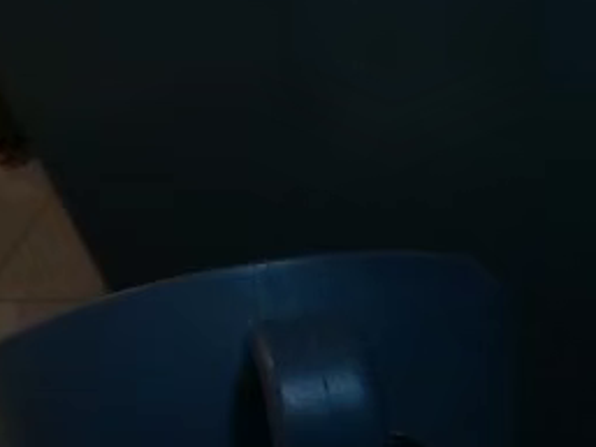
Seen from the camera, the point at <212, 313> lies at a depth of 0.120 meters.
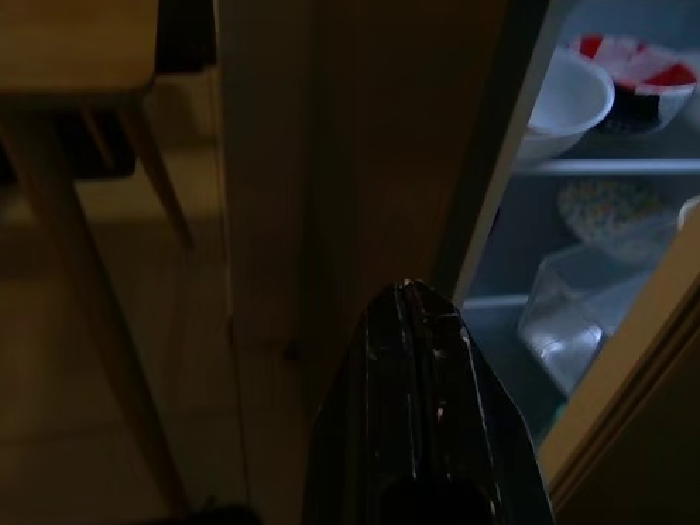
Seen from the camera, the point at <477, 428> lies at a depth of 0.070 meters.
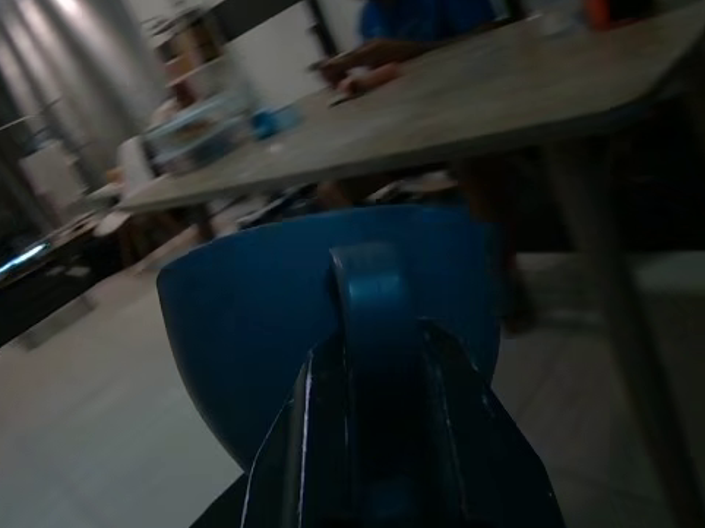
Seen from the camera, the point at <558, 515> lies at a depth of 0.075 meters.
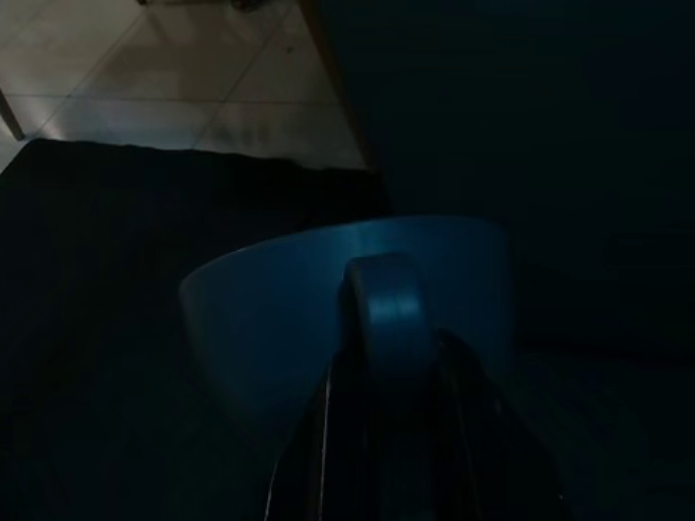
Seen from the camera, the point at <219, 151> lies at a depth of 1.162 meters.
